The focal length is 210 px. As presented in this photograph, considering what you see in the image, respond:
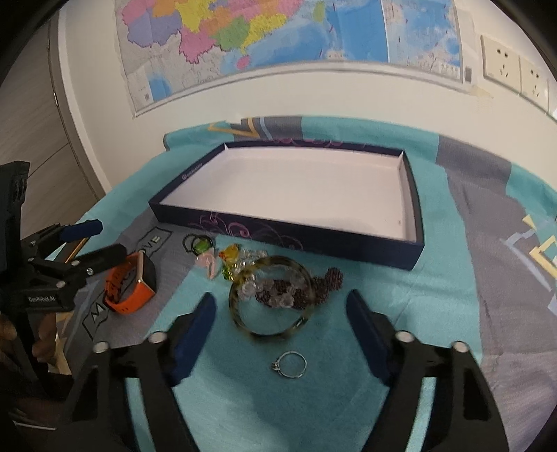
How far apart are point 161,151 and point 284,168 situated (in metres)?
0.57

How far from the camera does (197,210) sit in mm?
200

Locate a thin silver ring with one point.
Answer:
(290, 364)

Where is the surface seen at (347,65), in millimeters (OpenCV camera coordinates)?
(116, -299, 260)

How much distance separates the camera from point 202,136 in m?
0.47

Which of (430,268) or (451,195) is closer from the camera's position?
(430,268)

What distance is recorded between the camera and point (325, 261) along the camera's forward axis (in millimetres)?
171

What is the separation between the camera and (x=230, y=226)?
19.7 centimetres

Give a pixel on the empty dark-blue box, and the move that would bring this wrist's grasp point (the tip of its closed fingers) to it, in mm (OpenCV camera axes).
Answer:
(279, 233), offset (-2, -42, 48)

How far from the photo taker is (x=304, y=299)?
0.14 metres

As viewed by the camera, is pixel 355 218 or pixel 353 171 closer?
pixel 355 218

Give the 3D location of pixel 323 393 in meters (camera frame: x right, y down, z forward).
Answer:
(0.026, 0.091, 0.101)

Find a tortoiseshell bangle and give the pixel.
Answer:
[268, 335]

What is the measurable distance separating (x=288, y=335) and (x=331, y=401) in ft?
0.17

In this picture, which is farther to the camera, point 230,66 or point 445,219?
point 230,66

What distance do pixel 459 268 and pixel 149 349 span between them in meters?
0.22

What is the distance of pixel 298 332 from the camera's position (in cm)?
13.3

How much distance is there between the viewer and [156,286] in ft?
0.58

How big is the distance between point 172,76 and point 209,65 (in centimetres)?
14.2

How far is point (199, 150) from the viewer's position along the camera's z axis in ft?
1.49
